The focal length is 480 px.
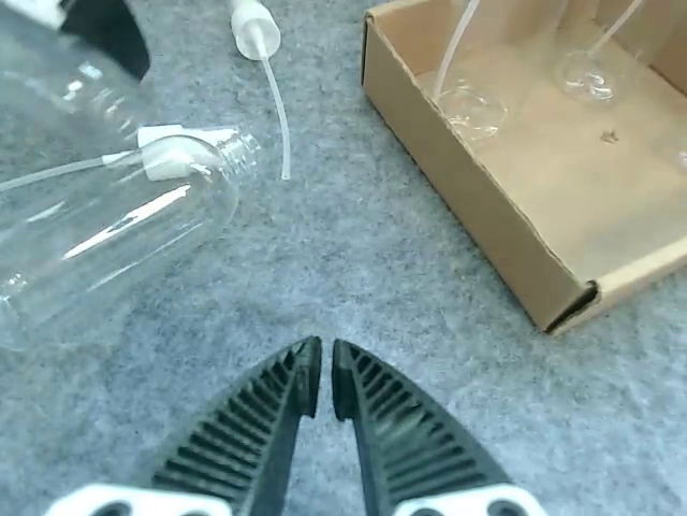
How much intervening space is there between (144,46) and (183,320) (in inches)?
4.55

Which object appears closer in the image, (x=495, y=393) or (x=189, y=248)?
(x=495, y=393)

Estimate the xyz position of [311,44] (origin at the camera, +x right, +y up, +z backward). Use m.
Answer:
(-0.024, 0.117, -0.266)

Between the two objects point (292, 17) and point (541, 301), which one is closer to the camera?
point (541, 301)

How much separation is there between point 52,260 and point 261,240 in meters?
0.08

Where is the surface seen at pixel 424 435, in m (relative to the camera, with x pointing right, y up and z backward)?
(0.013, -0.034, -0.092)

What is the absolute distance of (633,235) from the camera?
0.21 metres

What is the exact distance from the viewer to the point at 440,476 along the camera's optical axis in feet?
0.27

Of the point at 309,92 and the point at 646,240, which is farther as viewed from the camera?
the point at 309,92

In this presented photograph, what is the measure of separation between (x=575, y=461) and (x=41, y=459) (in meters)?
0.17

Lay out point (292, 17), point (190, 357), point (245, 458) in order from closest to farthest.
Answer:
point (245, 458), point (190, 357), point (292, 17)

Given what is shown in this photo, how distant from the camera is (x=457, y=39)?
0.20 meters

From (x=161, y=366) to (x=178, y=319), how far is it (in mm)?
18

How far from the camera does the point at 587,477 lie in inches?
6.27

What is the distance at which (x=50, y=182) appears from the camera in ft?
0.70

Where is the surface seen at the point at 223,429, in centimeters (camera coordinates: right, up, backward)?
(-2.5, -3.2, -9.1)

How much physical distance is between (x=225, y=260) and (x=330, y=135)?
8.0 centimetres

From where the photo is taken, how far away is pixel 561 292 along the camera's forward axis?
6.30 inches

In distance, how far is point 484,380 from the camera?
0.573ft

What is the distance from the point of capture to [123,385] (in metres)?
0.17

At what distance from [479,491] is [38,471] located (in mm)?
149

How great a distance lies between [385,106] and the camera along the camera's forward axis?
0.23m

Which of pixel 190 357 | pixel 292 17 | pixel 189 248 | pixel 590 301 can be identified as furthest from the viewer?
pixel 292 17
